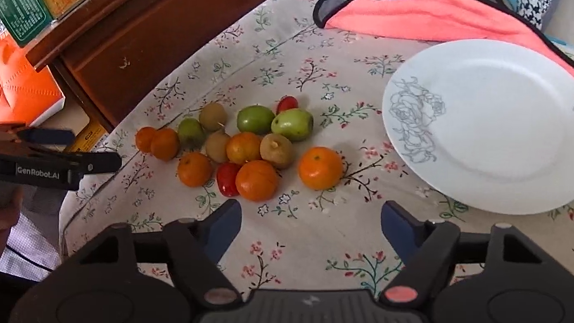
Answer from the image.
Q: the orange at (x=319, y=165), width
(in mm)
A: 34 mm
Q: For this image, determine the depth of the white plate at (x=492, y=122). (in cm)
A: 22.9 cm
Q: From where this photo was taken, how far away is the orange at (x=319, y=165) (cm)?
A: 22.3 cm
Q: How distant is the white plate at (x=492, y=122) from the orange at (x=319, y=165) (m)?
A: 0.151 m
